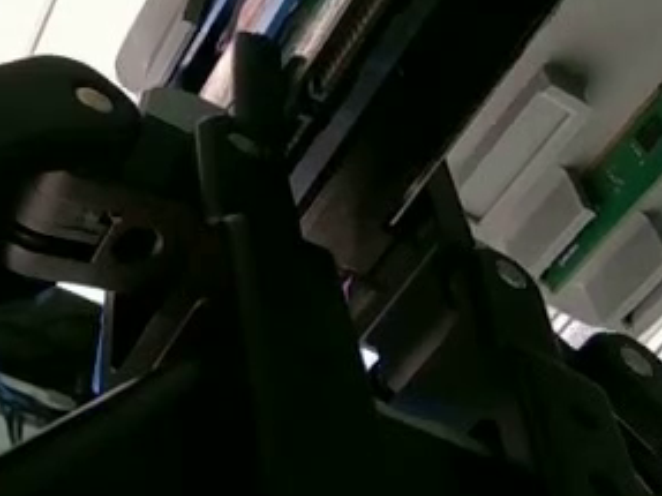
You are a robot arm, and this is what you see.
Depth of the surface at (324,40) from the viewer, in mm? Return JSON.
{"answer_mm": 132}
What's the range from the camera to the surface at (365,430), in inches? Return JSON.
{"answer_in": 3}
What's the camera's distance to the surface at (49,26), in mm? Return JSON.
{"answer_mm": 287}
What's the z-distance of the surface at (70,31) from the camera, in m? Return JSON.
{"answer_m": 0.29}
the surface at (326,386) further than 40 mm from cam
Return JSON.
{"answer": true}
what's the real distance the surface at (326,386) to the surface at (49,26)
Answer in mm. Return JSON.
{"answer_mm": 238}
